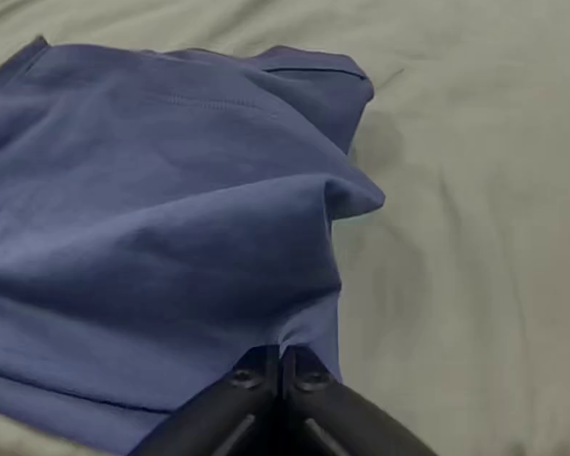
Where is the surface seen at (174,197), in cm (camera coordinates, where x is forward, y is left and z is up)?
(13.4, 3.7, 1.0)

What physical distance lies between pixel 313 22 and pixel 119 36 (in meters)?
0.128

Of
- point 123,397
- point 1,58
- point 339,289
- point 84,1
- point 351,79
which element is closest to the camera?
point 123,397

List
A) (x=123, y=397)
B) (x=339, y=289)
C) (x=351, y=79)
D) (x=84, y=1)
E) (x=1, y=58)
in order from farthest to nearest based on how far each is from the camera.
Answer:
1. (x=84, y=1)
2. (x=1, y=58)
3. (x=351, y=79)
4. (x=339, y=289)
5. (x=123, y=397)

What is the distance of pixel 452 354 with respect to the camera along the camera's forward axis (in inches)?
5.40

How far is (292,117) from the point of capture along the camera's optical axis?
0.478ft

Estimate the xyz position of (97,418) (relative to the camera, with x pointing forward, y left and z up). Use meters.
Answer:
(0.108, 0.055, -0.058)

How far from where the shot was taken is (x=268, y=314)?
0.127 m

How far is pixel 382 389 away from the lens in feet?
0.425

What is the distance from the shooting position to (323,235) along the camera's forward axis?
12.1 centimetres

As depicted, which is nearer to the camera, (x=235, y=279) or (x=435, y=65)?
(x=235, y=279)

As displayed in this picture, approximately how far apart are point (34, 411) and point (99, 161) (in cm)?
9.0

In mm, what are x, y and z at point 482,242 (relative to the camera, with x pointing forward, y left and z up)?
(165, -85, -8)

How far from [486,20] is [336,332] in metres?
0.291

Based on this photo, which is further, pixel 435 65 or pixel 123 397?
pixel 435 65

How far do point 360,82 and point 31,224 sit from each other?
0.143 metres

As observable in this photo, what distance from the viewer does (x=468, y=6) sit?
0.289 metres

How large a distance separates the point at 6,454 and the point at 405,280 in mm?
154

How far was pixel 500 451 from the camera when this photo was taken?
0.385 ft

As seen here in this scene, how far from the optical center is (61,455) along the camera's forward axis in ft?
0.336

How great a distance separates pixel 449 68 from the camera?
23.4cm

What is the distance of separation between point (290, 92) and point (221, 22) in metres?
0.128

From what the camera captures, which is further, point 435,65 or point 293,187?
point 435,65
